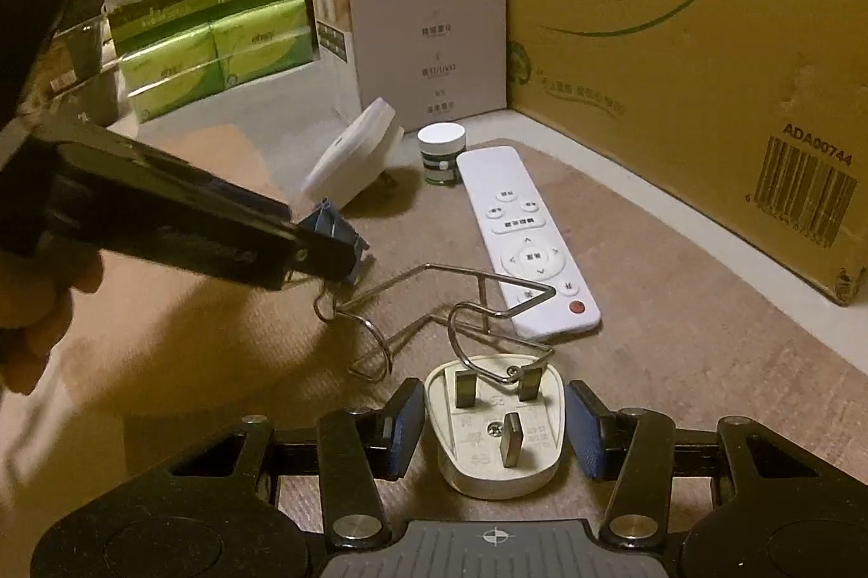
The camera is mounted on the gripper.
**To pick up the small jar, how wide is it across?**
Around 0.025 m

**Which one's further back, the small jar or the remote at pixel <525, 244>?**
The small jar

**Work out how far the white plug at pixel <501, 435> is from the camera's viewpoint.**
Around 0.133 m

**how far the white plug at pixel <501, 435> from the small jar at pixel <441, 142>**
Around 0.201 m

